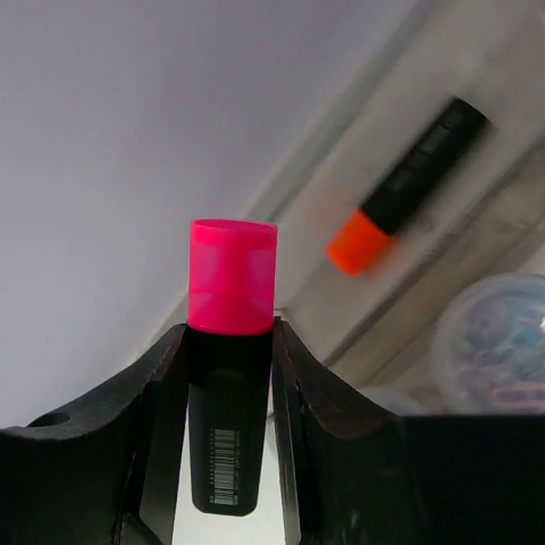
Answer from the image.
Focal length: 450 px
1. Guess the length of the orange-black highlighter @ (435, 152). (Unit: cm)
It's about 10.5 cm long.
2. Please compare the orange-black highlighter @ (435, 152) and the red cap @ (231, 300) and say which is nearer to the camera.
Going with the red cap.
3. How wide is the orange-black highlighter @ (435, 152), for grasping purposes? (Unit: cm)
I'd say 2.4 cm.
